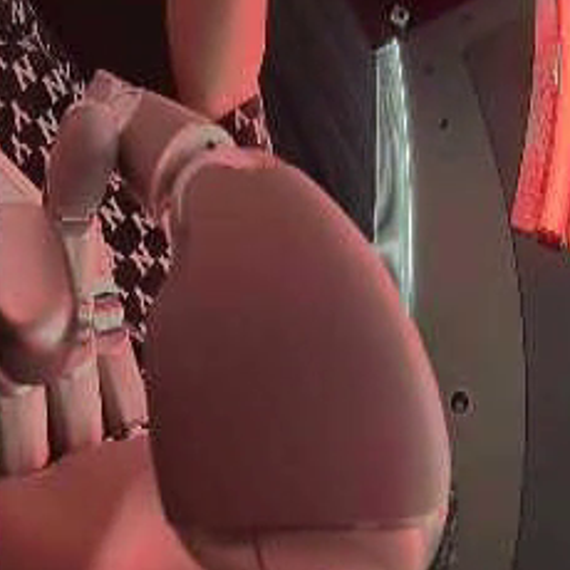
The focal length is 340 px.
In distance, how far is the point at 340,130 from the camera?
173.5cm

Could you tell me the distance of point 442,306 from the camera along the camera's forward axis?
172.1 centimetres

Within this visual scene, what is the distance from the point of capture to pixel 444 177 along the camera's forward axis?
1.920 meters

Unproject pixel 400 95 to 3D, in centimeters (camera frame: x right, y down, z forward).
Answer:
(90.4, -104.6, 231.5)

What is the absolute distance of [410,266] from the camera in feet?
6.234

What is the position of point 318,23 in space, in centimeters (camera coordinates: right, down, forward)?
(26.1, -111.6, 165.7)

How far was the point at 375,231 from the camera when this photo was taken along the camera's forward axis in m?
2.112

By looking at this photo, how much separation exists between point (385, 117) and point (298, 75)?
119.6cm

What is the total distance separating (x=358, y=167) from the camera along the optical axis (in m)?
1.910

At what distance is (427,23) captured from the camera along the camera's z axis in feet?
7.582

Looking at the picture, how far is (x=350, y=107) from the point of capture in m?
1.900

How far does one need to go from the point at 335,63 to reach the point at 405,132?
2.281 feet

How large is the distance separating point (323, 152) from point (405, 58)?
4.770 ft

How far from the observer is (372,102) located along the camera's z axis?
2.308 m

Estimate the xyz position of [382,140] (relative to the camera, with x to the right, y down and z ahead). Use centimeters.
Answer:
(72.6, -77.9, 231.0)
